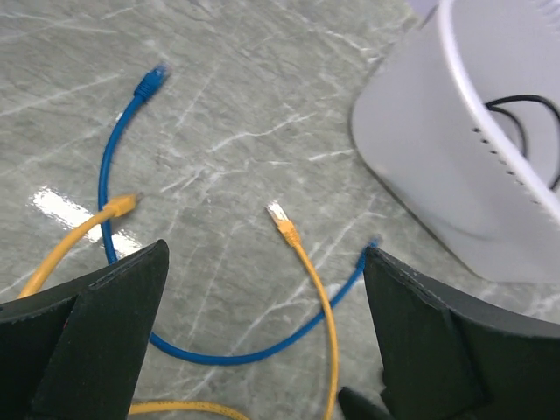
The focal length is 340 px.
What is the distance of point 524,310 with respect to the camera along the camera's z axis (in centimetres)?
45.7

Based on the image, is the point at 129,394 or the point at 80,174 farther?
the point at 80,174

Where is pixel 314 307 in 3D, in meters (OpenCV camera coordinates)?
(0.032, 0.086, 0.310)

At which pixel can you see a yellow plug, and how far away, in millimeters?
(283,218), 314 millimeters

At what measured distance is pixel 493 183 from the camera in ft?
0.911

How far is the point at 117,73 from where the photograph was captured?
27.6cm

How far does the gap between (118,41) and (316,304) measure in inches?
11.15

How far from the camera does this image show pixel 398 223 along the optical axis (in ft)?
1.260

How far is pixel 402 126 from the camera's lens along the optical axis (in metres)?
0.308

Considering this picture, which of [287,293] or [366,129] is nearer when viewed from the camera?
[287,293]

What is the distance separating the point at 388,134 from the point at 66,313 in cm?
30.7

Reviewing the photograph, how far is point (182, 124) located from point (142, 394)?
208mm

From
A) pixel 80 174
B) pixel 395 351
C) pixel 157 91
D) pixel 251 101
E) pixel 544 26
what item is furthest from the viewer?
pixel 544 26

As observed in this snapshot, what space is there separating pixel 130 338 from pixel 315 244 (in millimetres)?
229

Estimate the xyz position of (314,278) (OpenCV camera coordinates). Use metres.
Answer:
(0.032, 0.060, 0.308)

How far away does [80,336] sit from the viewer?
0.085 m

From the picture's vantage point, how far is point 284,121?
343 mm

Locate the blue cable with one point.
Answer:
(218,358)

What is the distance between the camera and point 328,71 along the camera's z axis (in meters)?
0.390
